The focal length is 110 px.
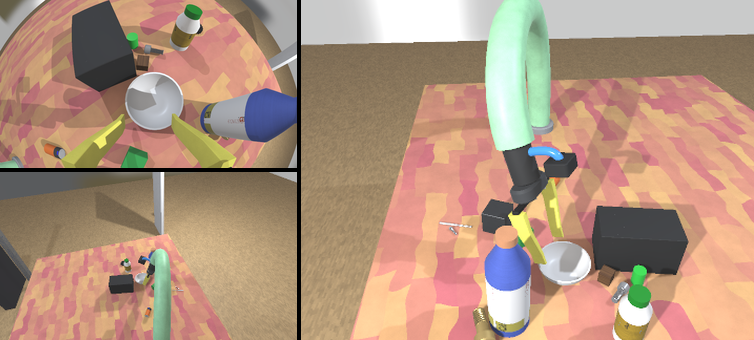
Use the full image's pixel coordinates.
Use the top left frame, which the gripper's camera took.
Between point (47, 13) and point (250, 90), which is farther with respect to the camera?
point (47, 13)

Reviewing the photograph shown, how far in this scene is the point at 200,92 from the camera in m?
0.212

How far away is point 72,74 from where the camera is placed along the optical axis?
8.27 inches

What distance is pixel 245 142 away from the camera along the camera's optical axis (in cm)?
17.9

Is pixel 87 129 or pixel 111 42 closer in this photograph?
pixel 111 42

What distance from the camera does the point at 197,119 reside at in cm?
19.6

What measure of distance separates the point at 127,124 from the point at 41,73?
0.287 m

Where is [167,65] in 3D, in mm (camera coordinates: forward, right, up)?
(225, 40, 38)

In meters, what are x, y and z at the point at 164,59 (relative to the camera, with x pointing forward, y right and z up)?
(0.229, 0.034, 0.053)

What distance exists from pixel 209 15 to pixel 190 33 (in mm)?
230

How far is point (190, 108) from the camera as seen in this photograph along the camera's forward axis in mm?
202

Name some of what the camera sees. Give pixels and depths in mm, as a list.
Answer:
- cap (133, 40): 203 mm
- cube (142, 62): 199 mm
- bowl (154, 100): 199 mm
- block (134, 158): 142 mm
- box (100, 48): 132 mm
- bolt (149, 49): 214 mm

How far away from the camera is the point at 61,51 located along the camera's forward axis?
227 mm

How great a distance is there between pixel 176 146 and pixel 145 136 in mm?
62

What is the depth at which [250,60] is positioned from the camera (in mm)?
249

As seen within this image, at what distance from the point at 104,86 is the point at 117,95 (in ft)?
0.102

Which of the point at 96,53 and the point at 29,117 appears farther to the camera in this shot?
the point at 29,117

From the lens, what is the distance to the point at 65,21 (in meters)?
0.261
